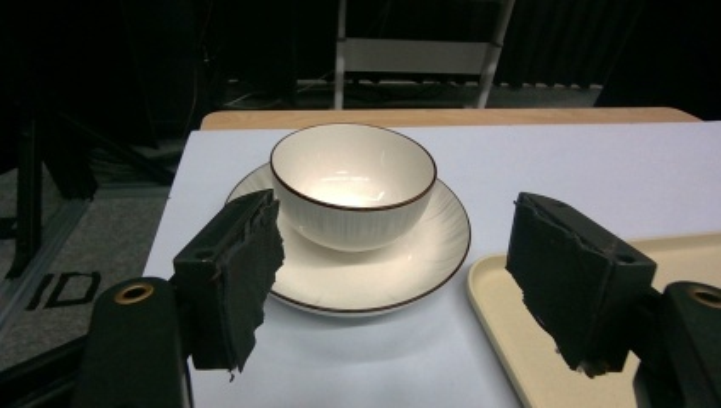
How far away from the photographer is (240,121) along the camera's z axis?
0.49 metres

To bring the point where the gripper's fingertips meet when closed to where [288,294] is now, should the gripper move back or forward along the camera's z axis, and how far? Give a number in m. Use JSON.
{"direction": "forward", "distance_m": 0.120}

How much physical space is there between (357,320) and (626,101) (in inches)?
62.25

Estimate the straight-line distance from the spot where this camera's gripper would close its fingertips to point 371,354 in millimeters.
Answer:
134

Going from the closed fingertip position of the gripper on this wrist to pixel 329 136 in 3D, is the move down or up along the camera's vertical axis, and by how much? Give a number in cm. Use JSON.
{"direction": "up", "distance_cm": 6.2}

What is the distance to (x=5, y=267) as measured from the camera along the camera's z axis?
0.99m

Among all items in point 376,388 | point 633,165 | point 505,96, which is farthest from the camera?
point 505,96

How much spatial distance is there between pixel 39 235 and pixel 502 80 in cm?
235.5

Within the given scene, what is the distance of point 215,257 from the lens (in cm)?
6.7

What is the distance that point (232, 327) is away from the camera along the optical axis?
0.07 m

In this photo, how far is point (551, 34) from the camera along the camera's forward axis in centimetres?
215.7

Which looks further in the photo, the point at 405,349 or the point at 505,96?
the point at 505,96

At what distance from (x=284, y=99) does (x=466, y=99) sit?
108.0 centimetres

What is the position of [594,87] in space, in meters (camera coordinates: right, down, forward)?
(1.565, -0.784, 2.455)

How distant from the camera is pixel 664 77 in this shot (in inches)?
48.28

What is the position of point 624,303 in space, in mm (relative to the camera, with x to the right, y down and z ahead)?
(50, 19, 69)

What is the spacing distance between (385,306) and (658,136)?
1.689ft

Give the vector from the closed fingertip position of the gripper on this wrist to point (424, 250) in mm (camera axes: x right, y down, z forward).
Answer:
(39, 28, 167)

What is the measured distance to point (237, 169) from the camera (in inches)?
14.29

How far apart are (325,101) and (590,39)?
1.67 meters

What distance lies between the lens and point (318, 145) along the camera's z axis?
297mm

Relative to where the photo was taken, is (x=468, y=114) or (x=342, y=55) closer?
(x=468, y=114)

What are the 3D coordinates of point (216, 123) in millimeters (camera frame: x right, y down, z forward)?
(-188, -106, 480)

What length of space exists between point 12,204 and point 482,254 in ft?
4.89

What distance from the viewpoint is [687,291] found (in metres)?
0.06

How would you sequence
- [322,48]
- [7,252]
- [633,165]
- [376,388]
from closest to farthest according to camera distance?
[376,388]
[633,165]
[7,252]
[322,48]

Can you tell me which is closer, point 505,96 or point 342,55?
point 342,55
